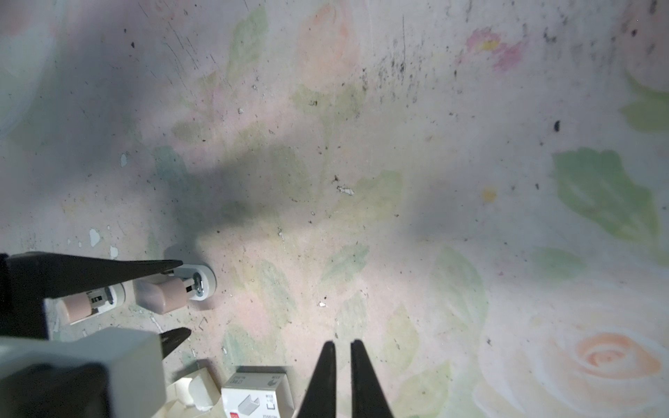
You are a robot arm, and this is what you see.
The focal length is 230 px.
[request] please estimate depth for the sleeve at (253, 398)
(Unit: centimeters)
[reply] 17.8cm.
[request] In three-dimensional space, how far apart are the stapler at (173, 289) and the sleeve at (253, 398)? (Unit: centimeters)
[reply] 9.8cm.
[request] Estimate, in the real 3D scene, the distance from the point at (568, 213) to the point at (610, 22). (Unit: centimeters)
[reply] 8.0cm.
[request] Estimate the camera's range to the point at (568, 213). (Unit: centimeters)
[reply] 11.6cm.
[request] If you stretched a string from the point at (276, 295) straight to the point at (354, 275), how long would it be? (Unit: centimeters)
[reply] 6.7cm.
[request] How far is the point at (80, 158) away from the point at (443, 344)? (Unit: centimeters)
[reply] 38.0cm.
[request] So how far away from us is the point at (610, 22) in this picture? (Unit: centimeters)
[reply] 10.4cm.
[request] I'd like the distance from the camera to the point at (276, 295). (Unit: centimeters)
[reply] 18.2cm.
